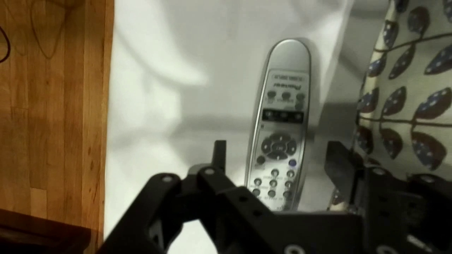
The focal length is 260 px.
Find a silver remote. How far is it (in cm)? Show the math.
Position in the image: (282, 127)
Opposite edges: (253, 120), (307, 127)
Apparent span = √((307 − 253)² + (127 − 120)²) = 54 px
Actual span ≈ 4.7 cm
Distance = focal length × actual span / apparent span = 260 × 4.7 / 54 = 22.6 cm
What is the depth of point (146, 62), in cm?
24.1
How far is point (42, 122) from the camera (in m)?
0.864
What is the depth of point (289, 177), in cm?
23.3
